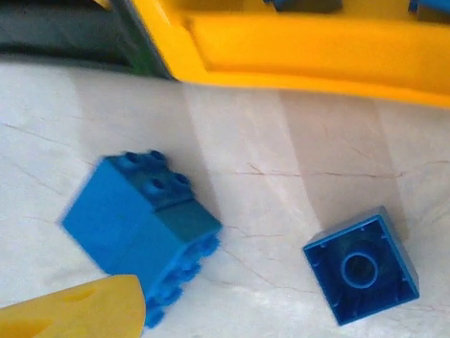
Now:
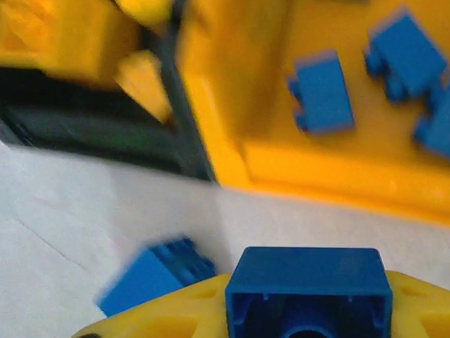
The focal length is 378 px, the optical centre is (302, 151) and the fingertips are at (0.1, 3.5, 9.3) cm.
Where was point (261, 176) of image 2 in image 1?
[220, 62]
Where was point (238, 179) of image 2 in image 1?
[194, 69]
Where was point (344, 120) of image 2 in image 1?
out of view
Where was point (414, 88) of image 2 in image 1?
out of view
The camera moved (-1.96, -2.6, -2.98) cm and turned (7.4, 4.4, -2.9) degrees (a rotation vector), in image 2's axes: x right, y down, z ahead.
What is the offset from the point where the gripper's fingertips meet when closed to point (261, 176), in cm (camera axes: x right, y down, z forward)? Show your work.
Match in image 1: (220, 62)
Lens distortion: small
Without the rotation = (220, 62) rotated by (-7.4, -4.4, 2.9) degrees = (195, 106)
Shift in y = 106 − 176 = -70 px
Pixels from centre = 106 − 151 = -45 px
Depth = (focal length × move down − pixels from centre × move ahead) ÷ shift = (378 × (-2.6) − (-45) × (-2.98)) ÷ (-70) = (-982.8 − 134.1) ÷ (-70) = -1116.9 ÷ (-70) = 16.0 cm
Right of the camera = (x − centre x) × depth ÷ focal length = (261 − 302) × 16.0 ÷ 378 = -1.7 cm
Down from the camera = (y − centre y) × depth ÷ focal length = (176 − 151) × 16.0 ÷ 378 = 1.1 cm
From the fingertips = (right, down, depth) − fingertips = (-1.7, 1.1, 16.0) − (0.1, 3.5, 9.3) = (-1.8, -2.4, 6.7) cm
Between the fingers? no
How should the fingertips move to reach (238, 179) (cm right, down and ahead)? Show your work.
Match in image 1: (194, 69)
Lens distortion: small
Without the rotation = (194, 69) rotated by (-7.4, -4.4, 2.9) degrees = (168, 112)
Shift in x = 168 − 238 = -70 px
Pixels from centre = 168 − 302 = -134 px
Depth = (focal length × move right − pixels from centre × move ahead) ÷ shift = (378 × (-1.96) − (-134) × (-2.98)) ÷ (-70) = (-740.88 − 399.32) ÷ (-70) = -1140.2 ÷ (-70) = 16.3 cm
Right of the camera = (x − centre x) × depth ÷ focal length = (238 − 302) × 16.3 ÷ 378 = -2.8 cm
Down from the camera = (y − centre y) × depth ÷ focal length = (179 − 151) × 16.3 ÷ 378 = 1.2 cm
From the fingertips = (right, down, depth) − fingertips = (-2.8, 1.2, 16.3) − (0.1, 3.5, 9.3) = (-2.9, -2.3, 7.0) cm
Between the fingers? no
